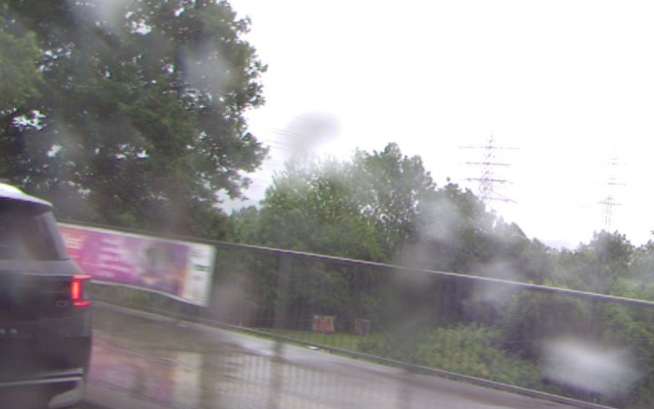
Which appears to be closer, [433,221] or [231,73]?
[231,73]

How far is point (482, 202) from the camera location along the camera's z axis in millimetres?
71055

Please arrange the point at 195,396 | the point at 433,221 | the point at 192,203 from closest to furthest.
the point at 195,396 < the point at 192,203 < the point at 433,221

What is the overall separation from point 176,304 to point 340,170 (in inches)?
1969

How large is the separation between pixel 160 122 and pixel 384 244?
36.6 m

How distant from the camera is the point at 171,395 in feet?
38.8

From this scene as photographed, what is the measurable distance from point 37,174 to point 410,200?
3575 centimetres

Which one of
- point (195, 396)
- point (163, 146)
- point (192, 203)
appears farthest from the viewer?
point (192, 203)

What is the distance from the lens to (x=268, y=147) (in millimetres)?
39908

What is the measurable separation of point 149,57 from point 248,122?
15.7 feet

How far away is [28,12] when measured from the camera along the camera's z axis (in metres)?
32.0

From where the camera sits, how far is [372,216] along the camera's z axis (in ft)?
243

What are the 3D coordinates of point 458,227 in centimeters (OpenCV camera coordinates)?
(1108, 187, 6946)

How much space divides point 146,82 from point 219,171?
4.92 meters

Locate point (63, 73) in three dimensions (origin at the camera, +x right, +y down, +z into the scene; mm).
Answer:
(-9313, -4480, 33424)

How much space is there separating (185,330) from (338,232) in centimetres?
4999

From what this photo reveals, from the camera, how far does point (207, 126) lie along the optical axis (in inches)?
1496

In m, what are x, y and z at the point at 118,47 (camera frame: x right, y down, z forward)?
(-9.54, -7.05, 43.07)

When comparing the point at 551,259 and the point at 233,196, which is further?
the point at 551,259

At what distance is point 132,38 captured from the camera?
136 ft

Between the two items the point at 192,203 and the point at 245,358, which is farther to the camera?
the point at 192,203

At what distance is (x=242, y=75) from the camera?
36351 millimetres

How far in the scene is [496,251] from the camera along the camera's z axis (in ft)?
232
